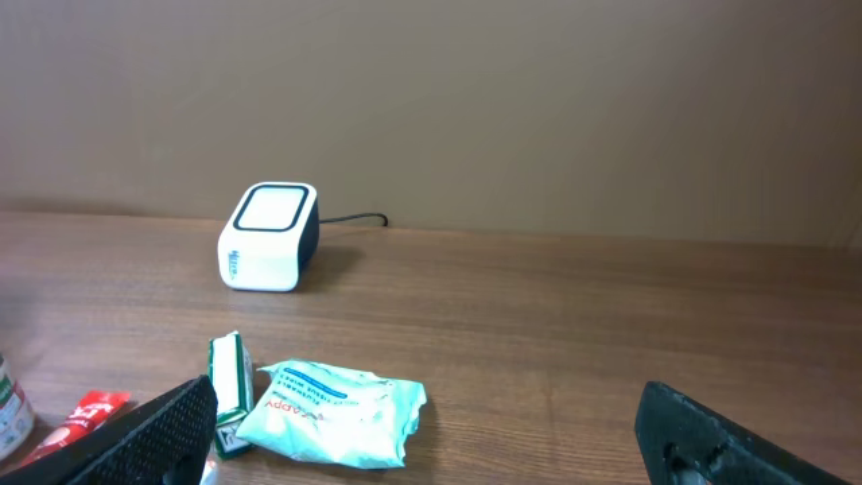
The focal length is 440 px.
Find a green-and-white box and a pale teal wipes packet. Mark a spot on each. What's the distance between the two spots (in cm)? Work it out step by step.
Green-and-white box: at (229, 354), depth ≈ 33.2 cm
Pale teal wipes packet: at (333, 415), depth ≈ 28.7 cm
Offset in the image plane ≈ 9.3 cm
Depth offset = 33.2 − 28.7 = 4.5 cm
Distance = √(offset in the image plane² + depth offset²) = √(9.3² + 4.5²) = 10.3 cm
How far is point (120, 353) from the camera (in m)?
0.387
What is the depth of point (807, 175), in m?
0.551
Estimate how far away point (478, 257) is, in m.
0.558
